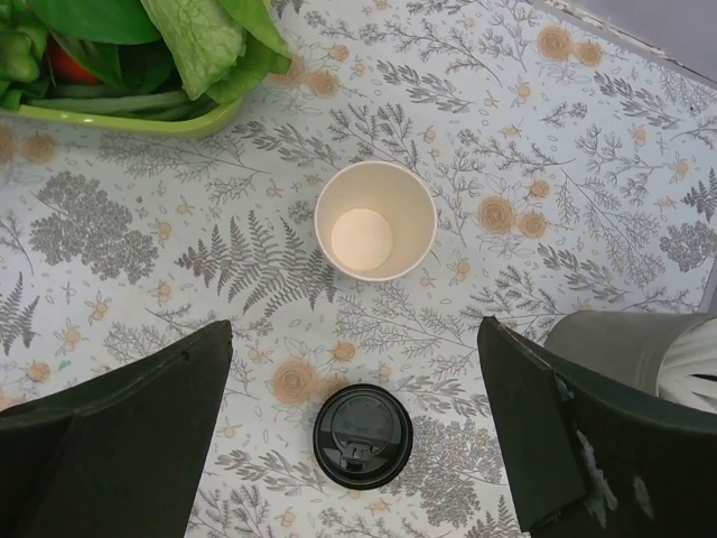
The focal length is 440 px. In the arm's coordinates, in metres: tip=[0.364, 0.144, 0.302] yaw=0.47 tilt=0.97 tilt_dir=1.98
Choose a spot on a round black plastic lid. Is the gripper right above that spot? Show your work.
Round black plastic lid: pixel (362, 428)
Spot straight below the gripper: (334, 322)
Gap right in the picture ≈ 0.026 m
Gap up in the picture ≈ -0.099 m
Picture right, in the arm's axes = (cos(yaw), sin(yaw)) = (cos(0.47), sin(0.47)) = (0.892, 0.453)
Picture up, in the arm's axes = (-sin(yaw), cos(yaw)) = (-0.453, 0.892)
Move = gap right · picture right + gap up · picture up = 0.026 · (0.892, 0.453) + (-0.099) · (-0.453, 0.892) = (0.068, -0.077) m
Target = tip + move = (0.364, 0.144) + (0.068, -0.077) = (0.432, 0.067) m
Distance to move = √(0.068² + (-0.077)²) = 0.103 m
Lined up (within 0.02 m)? 0.103 ≥ 0.02, so no
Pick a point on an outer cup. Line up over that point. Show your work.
Outer cup: pixel (382, 187)
Spot straight below the gripper: (334, 322)
Gap right in the picture ≈ 0.037 m
Gap up in the picture ≈ 0.111 m
Picture right, in the arm's axes = (cos(yaw), sin(yaw)) = (cos(0.47), sin(0.47)) = (0.892, 0.453)
Picture up, in the arm's axes = (-sin(yaw), cos(yaw)) = (-0.453, 0.892)
Move = gap right · picture right + gap up · picture up = 0.037 · (0.892, 0.453) + 0.111 · (-0.453, 0.892) = (-0.017, 0.116) m
Target = tip + move = (0.364, 0.144) + (-0.017, 0.116) = (0.347, 0.260) m
Distance to move = √((-0.017)² + 0.116²) = 0.117 m
Lined up to begin with (within 0.02 m)? 0.117 ≥ 0.02, so no
